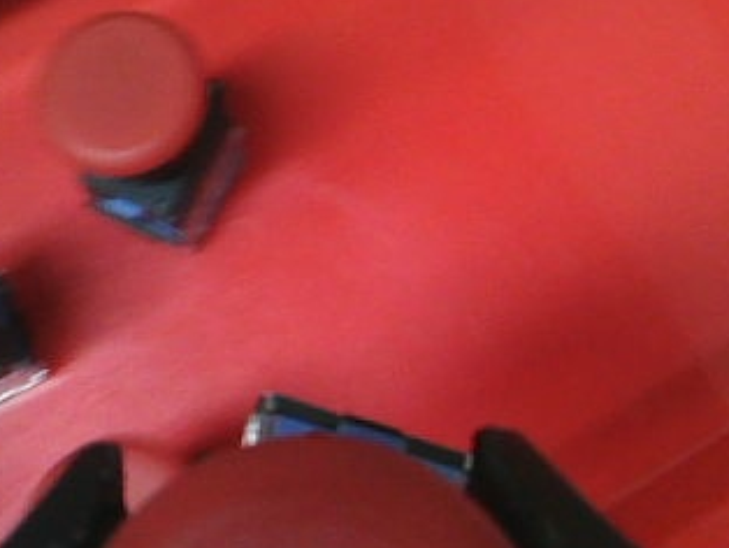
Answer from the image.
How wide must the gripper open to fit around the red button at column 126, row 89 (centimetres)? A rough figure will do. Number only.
4
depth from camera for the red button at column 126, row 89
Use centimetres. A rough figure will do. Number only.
25
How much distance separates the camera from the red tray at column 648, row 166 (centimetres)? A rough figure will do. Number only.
31
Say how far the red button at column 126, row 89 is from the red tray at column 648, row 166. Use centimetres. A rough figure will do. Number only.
15
